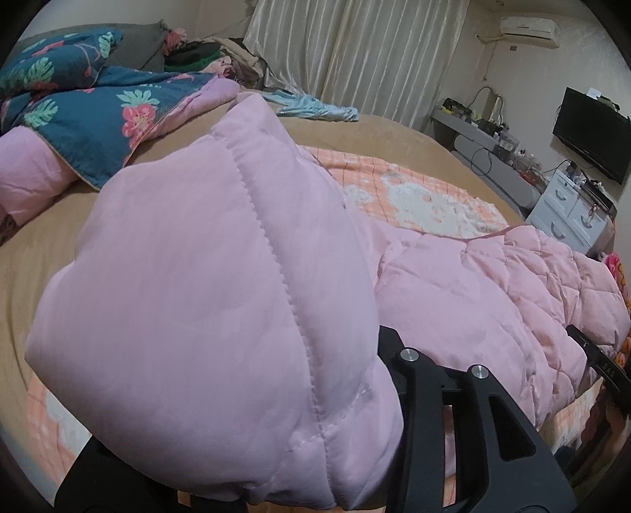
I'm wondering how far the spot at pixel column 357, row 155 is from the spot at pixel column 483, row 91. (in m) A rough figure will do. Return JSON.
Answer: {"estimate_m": 2.74}
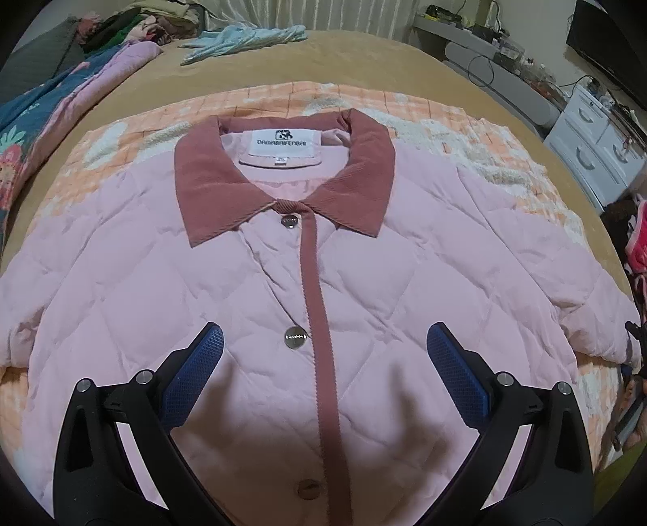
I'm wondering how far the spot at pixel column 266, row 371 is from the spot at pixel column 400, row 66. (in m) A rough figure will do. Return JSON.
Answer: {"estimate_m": 0.84}
